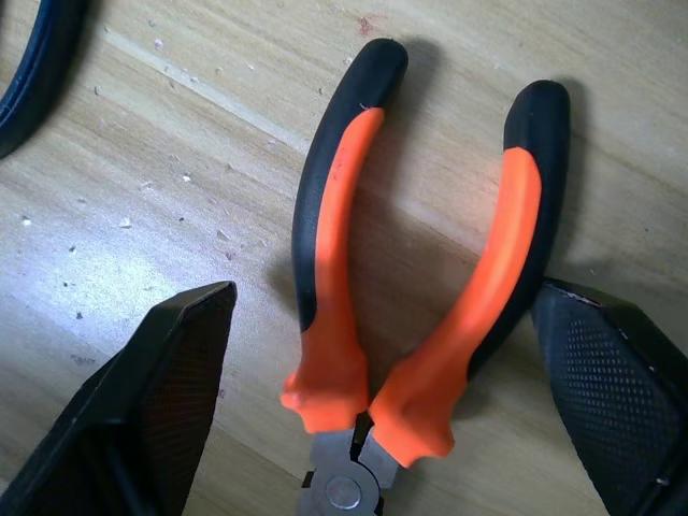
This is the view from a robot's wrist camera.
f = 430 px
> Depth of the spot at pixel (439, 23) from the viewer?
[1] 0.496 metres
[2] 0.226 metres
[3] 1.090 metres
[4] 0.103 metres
4
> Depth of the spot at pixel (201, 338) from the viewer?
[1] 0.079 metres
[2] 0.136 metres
1
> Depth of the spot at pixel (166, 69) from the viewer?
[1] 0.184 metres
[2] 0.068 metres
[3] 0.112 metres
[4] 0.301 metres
3
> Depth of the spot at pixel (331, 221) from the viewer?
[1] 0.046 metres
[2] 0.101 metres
2
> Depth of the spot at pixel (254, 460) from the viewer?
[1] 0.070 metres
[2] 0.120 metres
2
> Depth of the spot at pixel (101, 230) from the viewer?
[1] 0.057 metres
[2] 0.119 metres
2
